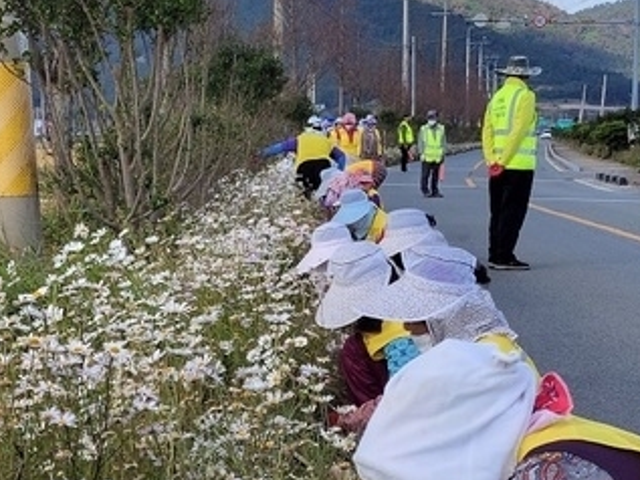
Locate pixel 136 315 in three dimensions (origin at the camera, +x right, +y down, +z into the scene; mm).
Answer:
(-574, 236, 4029)

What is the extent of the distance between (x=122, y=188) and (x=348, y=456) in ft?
16.9

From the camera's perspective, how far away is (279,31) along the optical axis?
93.4 feet

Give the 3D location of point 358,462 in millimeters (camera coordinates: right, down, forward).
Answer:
(79, 458, 2659)

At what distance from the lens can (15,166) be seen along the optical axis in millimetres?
8111

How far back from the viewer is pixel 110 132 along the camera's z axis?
8.79m

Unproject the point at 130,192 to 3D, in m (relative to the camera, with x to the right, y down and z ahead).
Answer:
(-1.23, -0.31, 8.40)

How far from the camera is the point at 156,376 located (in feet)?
11.1

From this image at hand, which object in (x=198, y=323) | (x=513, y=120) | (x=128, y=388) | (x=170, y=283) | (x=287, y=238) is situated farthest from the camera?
(x=513, y=120)

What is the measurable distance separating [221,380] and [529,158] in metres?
7.87

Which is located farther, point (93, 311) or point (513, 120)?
point (513, 120)

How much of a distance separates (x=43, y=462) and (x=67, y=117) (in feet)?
21.2

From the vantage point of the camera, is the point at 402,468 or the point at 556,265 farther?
the point at 556,265

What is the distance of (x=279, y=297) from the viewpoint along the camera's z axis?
17.4 feet

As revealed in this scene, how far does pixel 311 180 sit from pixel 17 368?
9.40 meters

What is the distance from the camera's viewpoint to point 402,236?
5866 mm

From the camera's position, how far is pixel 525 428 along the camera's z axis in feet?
8.85

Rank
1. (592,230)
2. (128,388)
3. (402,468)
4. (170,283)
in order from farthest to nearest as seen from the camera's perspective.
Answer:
(592,230), (170,283), (128,388), (402,468)

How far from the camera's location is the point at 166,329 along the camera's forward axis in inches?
155

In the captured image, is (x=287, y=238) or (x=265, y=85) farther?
(x=265, y=85)

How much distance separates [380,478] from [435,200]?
19763 mm

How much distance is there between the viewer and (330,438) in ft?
11.9

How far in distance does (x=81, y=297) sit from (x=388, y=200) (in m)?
17.8
